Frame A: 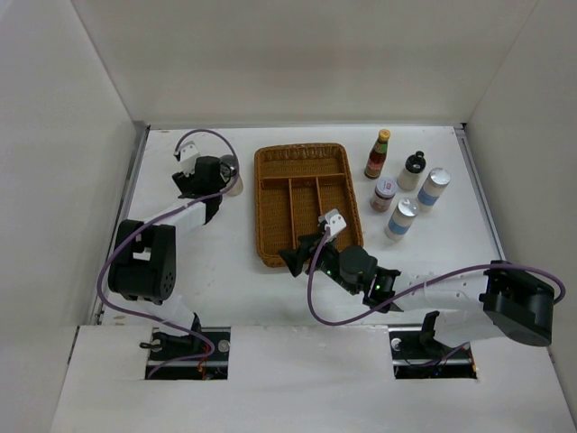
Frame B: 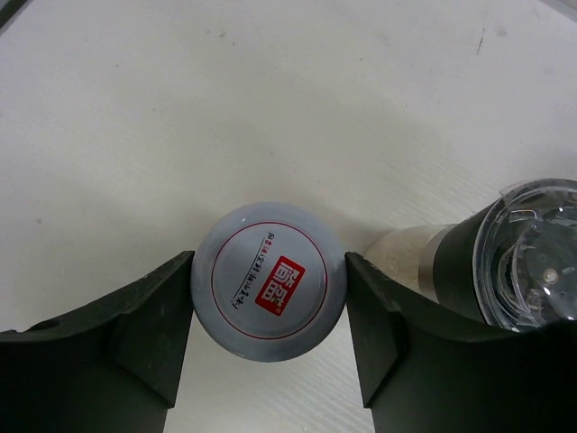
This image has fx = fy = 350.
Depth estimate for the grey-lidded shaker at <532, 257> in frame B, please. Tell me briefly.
Roughly 106 mm.
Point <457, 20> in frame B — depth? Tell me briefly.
Estimated at 277 mm.
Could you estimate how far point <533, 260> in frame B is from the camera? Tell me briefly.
106 mm, roughly.
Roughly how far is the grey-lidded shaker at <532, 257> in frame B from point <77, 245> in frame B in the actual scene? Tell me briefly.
Roughly 239 mm.
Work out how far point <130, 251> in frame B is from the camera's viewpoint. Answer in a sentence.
The depth is 226 mm.
